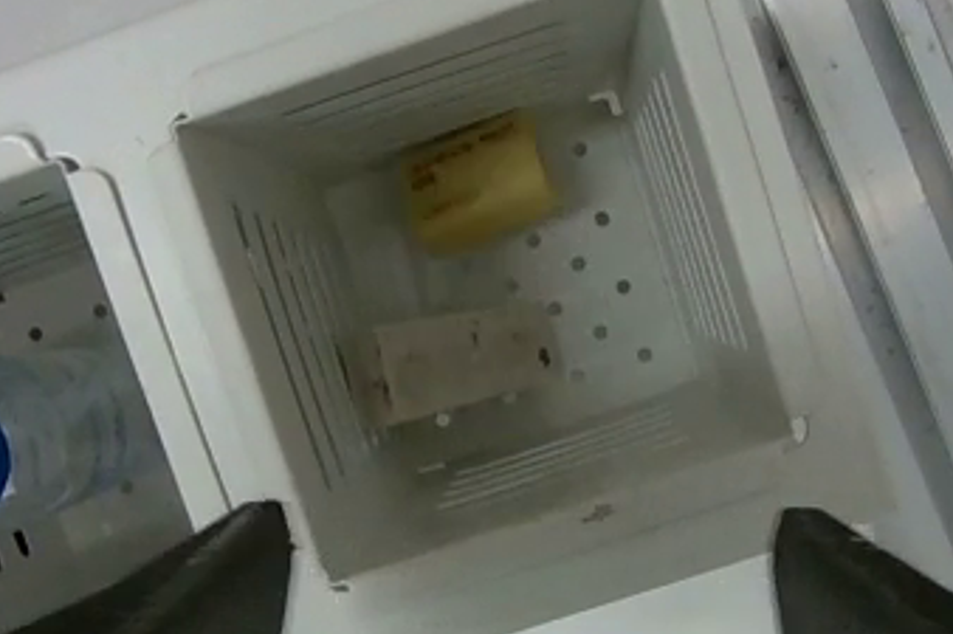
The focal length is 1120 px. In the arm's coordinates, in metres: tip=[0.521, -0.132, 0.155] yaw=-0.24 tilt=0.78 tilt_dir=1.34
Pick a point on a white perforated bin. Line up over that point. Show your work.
White perforated bin: at (658, 271)
Spot straight below the gripper: (530, 492)
Error right in the image ≈ 0.028 m
Error up in the image ≈ 0.036 m
Image right, in the arm's axes = (cos(yaw), sin(yaw)) = (cos(-0.24), sin(-0.24)) = (0.971, -0.238)
Image up, in the arm's axes = (-sin(yaw), cos(yaw)) = (0.238, 0.971)
Move = error right × image right + error up × image up = 0.028 × (0.971, -0.238) + 0.036 × (0.238, 0.971) = (0.036, 0.028) m
Goal = tip + move = (0.521, -0.132) + (0.036, 0.028) = (0.557, -0.104) m
Distance to move = √(0.036² + 0.028²) = 0.046 m
Already lined up (within 0.02 m)? 0.046 ≥ 0.02, so no
